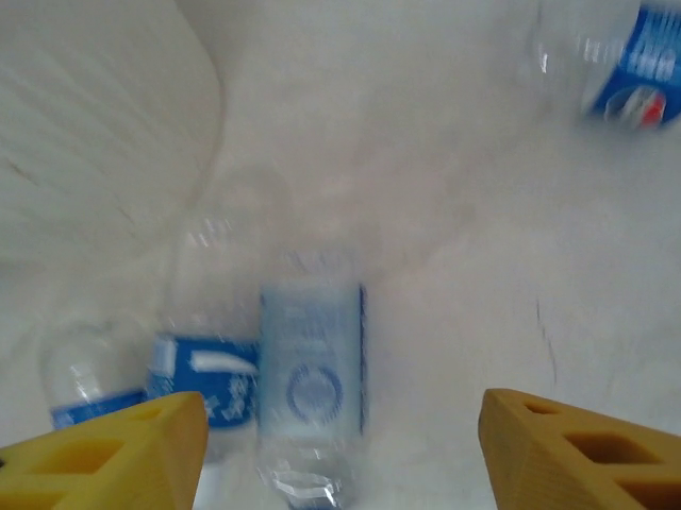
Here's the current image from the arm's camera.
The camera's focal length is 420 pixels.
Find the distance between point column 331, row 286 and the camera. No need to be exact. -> It's about 216 mm away.
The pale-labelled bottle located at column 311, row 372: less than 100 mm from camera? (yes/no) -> No
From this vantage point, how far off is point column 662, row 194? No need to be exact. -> 242 mm from the camera.
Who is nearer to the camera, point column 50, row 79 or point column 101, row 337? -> Point column 50, row 79.
